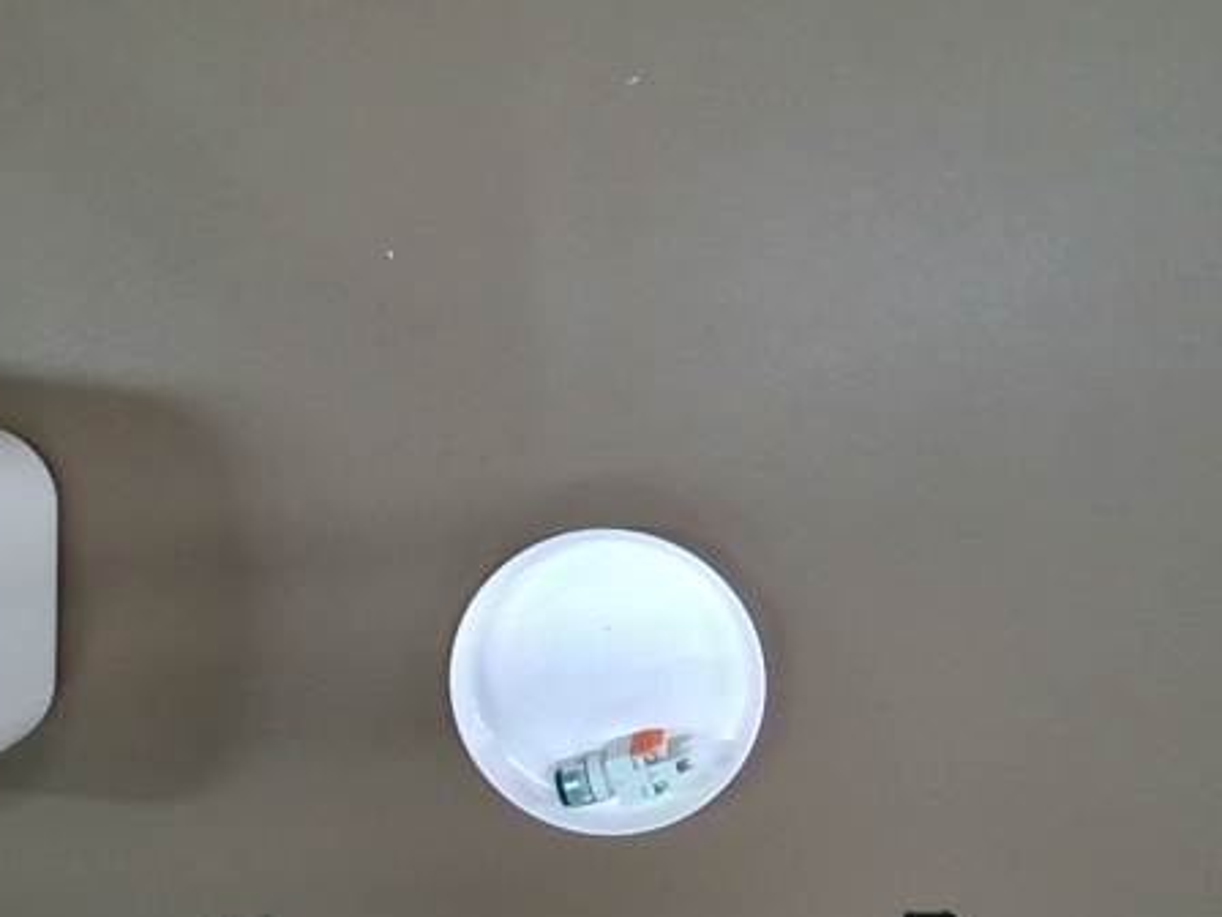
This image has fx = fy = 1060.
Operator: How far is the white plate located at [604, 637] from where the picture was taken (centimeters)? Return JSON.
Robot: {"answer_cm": 62.5}
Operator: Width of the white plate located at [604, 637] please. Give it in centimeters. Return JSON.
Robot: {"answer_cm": 18.4}
